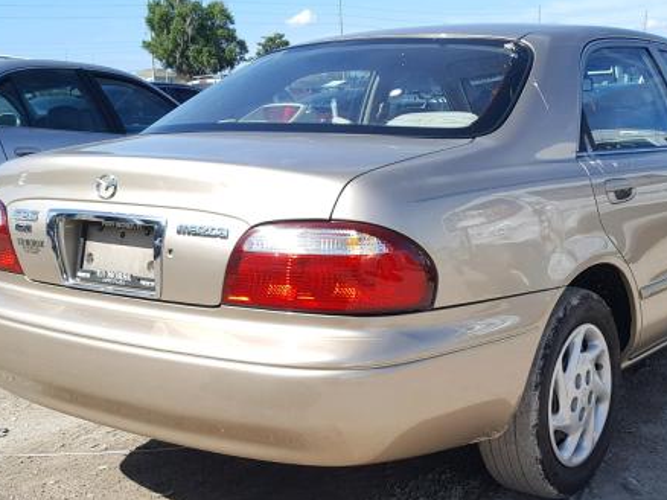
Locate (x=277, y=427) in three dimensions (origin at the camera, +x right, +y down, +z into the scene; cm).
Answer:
(-14, 46, 244)

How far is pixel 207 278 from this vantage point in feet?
8.32

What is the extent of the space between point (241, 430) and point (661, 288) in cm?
191

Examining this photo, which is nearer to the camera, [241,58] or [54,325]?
[54,325]

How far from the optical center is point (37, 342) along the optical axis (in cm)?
286

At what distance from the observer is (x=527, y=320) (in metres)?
2.77

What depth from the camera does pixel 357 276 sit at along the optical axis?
240 centimetres

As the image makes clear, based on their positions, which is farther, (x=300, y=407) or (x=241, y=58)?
(x=241, y=58)

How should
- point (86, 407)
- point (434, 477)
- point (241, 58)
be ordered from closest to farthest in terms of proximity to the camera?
point (86, 407) < point (434, 477) < point (241, 58)

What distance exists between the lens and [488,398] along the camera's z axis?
2662mm

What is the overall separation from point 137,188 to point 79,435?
1.59m

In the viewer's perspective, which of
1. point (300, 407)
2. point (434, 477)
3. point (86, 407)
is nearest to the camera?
point (300, 407)

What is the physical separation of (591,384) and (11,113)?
4189mm

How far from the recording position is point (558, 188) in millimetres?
2971

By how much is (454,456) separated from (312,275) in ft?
4.69

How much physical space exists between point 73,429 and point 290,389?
1.90 meters

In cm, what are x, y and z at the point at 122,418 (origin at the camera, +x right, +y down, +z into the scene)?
(-61, 48, 273)

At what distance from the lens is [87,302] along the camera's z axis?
2.81 meters

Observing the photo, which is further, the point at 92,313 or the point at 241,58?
the point at 241,58

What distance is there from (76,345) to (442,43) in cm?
174

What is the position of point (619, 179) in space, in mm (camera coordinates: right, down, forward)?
(1017, -253, 3302)

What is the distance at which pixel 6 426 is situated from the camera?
13.2ft

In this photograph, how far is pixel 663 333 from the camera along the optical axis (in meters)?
3.75
